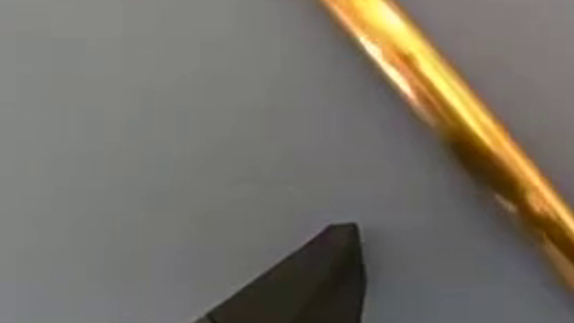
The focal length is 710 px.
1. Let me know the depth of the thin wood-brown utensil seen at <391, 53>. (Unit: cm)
10.2cm.
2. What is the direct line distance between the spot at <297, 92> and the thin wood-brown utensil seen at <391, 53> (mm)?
15mm.
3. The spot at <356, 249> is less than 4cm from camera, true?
No.
